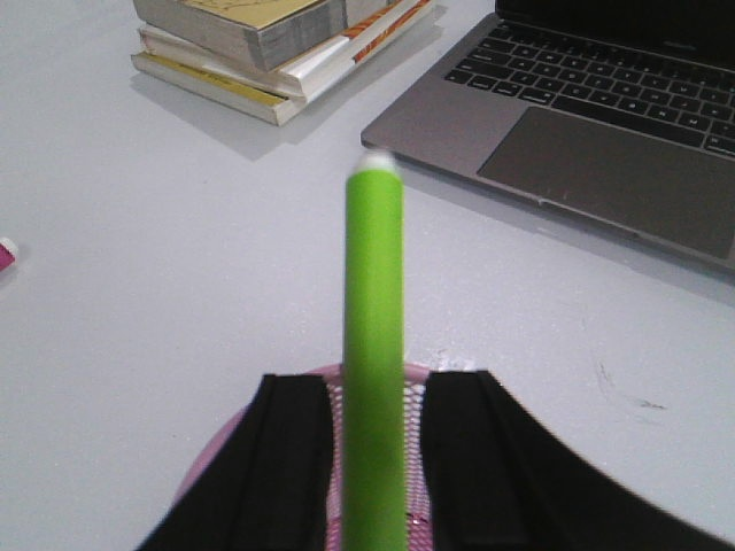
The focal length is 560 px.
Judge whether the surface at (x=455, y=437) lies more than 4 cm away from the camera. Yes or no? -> yes
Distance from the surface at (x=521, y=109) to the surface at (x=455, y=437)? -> 33.0 cm
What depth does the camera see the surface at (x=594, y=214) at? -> 31.2 cm
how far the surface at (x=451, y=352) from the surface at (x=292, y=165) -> 17.2 cm
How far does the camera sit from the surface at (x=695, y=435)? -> 23.4 cm
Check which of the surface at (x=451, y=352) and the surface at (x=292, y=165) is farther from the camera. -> the surface at (x=292, y=165)
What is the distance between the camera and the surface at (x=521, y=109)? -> 38.1 cm
